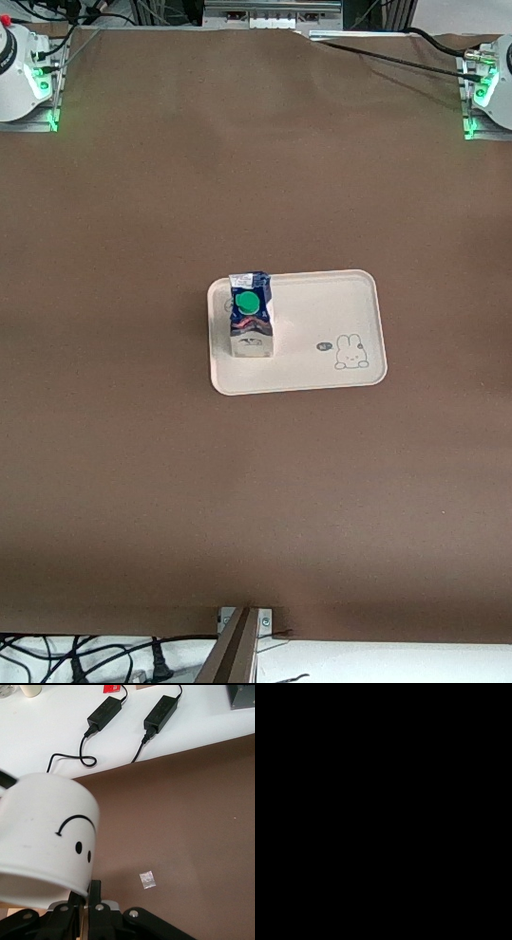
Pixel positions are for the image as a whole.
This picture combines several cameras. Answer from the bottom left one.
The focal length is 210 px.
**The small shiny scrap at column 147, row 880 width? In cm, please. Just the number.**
2.5

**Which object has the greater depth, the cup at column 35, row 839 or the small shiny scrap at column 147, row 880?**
small shiny scrap

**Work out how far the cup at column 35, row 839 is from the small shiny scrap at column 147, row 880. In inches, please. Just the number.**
12.8

